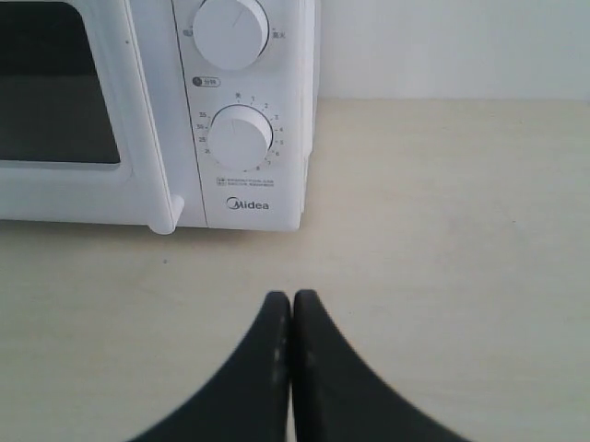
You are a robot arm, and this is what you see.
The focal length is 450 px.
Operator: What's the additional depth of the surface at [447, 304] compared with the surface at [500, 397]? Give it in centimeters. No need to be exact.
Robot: I'd say 6 cm.
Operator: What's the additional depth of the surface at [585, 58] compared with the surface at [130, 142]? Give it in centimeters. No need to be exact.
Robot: I'd say 27 cm.
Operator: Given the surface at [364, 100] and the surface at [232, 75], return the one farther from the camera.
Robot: The surface at [364, 100] is the more distant one.
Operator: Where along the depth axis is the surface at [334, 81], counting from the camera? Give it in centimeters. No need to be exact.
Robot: Its depth is about 64 cm.
